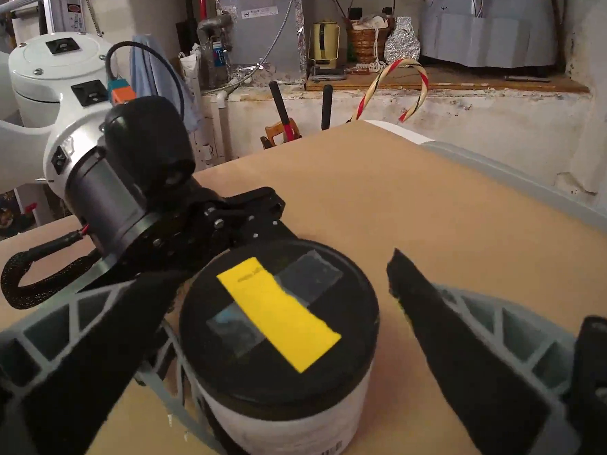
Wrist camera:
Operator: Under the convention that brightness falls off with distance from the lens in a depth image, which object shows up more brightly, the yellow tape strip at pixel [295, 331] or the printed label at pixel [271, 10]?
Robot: the yellow tape strip
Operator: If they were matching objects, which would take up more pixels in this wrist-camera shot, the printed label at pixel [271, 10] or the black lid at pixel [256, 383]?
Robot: the black lid
